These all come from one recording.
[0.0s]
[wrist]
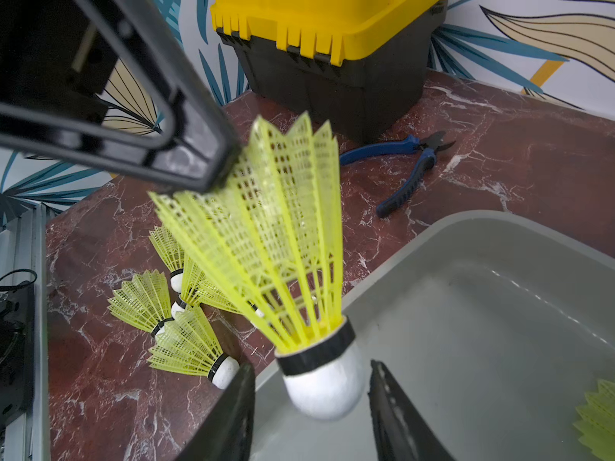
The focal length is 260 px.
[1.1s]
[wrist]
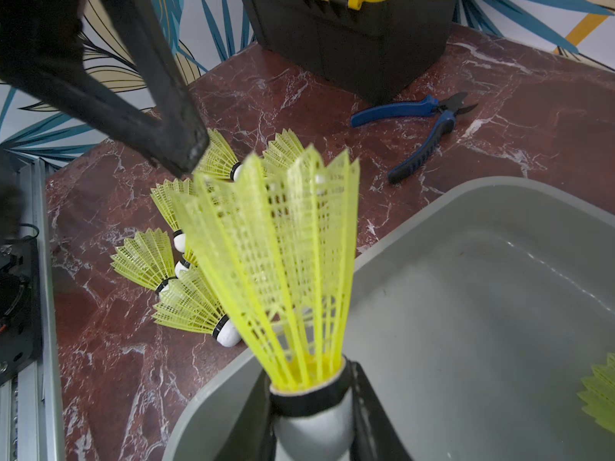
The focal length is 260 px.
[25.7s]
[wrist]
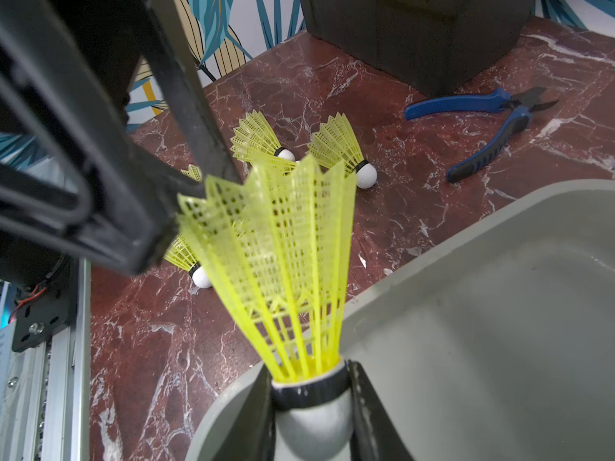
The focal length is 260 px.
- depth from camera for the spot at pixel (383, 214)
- 0.27 meters
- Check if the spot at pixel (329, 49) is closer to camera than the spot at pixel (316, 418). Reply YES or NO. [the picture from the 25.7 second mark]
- NO
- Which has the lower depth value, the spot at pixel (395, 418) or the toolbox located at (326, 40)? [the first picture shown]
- the spot at pixel (395, 418)
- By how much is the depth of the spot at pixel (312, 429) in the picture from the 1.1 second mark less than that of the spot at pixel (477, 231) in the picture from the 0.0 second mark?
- 0.16 meters
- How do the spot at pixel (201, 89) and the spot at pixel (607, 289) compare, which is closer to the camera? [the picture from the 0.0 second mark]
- the spot at pixel (201, 89)
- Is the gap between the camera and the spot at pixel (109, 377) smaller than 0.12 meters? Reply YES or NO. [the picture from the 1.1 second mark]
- NO
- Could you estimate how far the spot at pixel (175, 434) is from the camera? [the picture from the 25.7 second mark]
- 0.22 meters
